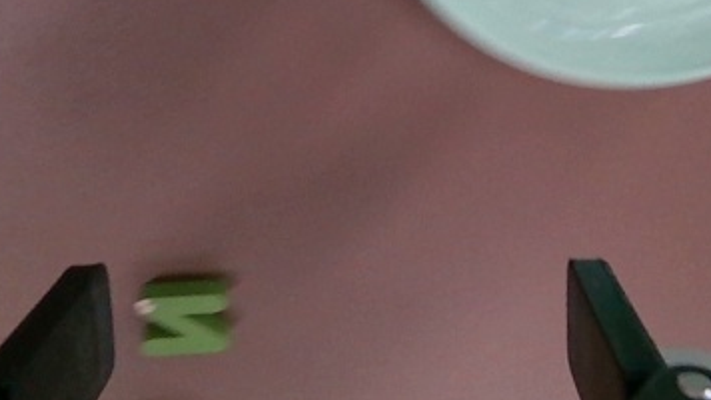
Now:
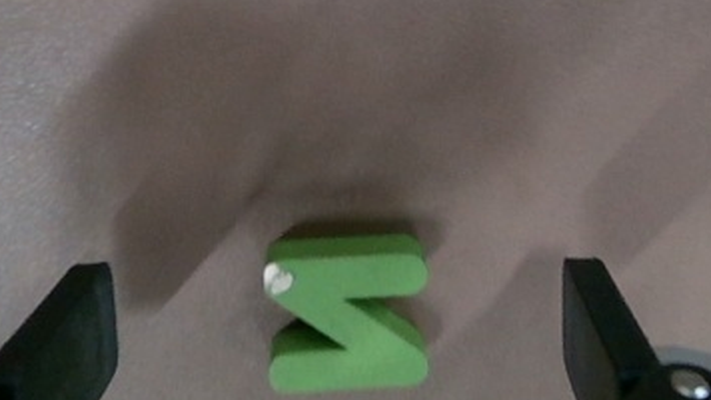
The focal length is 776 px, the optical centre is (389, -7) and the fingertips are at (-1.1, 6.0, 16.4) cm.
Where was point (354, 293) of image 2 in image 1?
[187, 312]
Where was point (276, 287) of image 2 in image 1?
[145, 310]
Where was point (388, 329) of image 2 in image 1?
[206, 326]
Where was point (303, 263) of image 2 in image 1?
[159, 299]
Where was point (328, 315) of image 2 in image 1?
[173, 322]
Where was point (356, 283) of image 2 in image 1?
[187, 308]
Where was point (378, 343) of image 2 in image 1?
[200, 333]
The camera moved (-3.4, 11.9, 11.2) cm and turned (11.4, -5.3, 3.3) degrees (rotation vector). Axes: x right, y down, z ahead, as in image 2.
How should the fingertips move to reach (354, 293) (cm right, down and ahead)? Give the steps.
In image 1: (187, 312)
Lens distortion: small
With the camera's turn undone = (187, 312) rotated by (-11.4, 5.3, -3.3) degrees = (269, 513)
Shift in y = 513 - 293 = 220 px
Pixels from centre = 513 - (-7) = 520 px
Depth = (focal length * move down - pixels from centre * move ahead) / shift = (776 * 11.9 - 520 * 11.2) / 220 = (9234.4 - 5824) / 220 = 3410.4 / 220 = 15.5 cm
Right of the camera = (x - centre x) * depth / focal length = (354 - 389) * 15.5 / 776 = -0.7 cm
Down from the camera = (y - centre y) * depth / focal length = (293 - (-7)) * 15.5 / 776 = 6.0 cm
From the fingertips = (right, down, depth) - fingertips = (-0.7, 6.0, 15.5) - (-1.1, 6.0, 16.4) = (0.4, 0.0, -0.9) cm
Between the fingers? yes
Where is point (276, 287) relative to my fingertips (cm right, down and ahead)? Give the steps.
In image 1: (145, 310)
Lens distortion: small
With the camera's turn undone = (145, 310) rotated by (-11.4, 5.3, -3.3) degrees = (224, 511)
Shift in y = 511 - 287 = 224 px
Pixels from centre = 511 - (-7) = 518 px
Depth = (focal length * move down - pixels from centre * move ahead) / shift = (776 * 11.9 - 518 * 11.2) / 224 = (9234.4 - 5801.6) / 224 = 3432.8 / 224 = 15.3 cm
Right of the camera = (x - centre x) * depth / focal length = (276 - 389) * 15.3 / 776 = -2.2 cm
Down from the camera = (y - centre y) * depth / focal length = (287 - (-7)) * 15.3 / 776 = 5.8 cm
From the fingertips = (right, down, depth) - fingertips = (-2.2, 5.8, 15.3) - (-1.1, 6.0, 16.4) = (-1.1, -0.2, -1.1) cm
Between the fingers? yes
